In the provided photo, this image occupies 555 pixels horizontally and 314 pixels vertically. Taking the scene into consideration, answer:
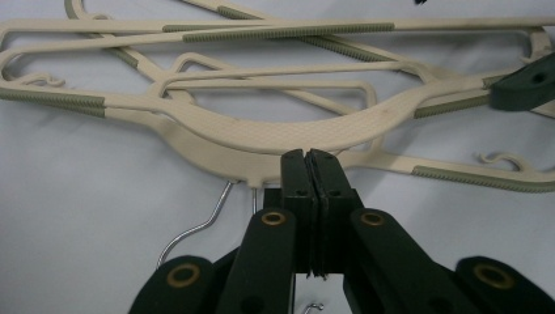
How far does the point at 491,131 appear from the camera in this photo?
0.184m

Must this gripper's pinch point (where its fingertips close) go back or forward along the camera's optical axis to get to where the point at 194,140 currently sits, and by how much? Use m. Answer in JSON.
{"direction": "forward", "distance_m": 0.063}

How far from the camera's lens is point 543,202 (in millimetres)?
165

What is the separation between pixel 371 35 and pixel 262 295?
217mm

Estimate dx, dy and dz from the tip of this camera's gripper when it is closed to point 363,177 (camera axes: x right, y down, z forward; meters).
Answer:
(0.042, 0.006, 0.060)

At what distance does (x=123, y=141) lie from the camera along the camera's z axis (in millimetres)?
183

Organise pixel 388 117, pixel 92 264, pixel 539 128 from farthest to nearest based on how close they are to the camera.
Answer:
pixel 539 128, pixel 92 264, pixel 388 117

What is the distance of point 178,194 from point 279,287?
0.434 ft

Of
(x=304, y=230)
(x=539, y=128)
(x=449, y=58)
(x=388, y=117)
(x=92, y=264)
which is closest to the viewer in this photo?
(x=304, y=230)

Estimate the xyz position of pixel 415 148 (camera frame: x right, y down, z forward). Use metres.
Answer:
(0.088, -0.005, 0.179)

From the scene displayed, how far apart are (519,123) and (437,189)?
7.8 centimetres

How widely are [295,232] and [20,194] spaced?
190 mm

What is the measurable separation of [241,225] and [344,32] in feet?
0.514

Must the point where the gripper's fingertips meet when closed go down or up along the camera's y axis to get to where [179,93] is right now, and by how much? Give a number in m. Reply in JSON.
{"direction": "up", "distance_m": 0.049}

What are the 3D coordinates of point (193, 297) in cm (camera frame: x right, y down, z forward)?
(-1.5, 2.6, 5.1)

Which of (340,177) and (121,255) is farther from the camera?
(121,255)

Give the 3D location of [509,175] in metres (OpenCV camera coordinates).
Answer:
(0.140, 0.012, 0.168)

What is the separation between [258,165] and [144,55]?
0.126 metres

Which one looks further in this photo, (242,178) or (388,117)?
(242,178)

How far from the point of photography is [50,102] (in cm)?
17.3

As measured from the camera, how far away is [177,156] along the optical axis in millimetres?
179

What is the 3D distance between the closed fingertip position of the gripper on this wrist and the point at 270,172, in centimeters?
5.7

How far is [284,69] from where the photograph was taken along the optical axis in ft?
0.666

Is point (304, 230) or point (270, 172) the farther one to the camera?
point (270, 172)

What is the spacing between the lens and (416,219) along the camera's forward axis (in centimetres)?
16.2

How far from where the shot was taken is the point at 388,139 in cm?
18.2

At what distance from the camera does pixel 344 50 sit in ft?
0.676
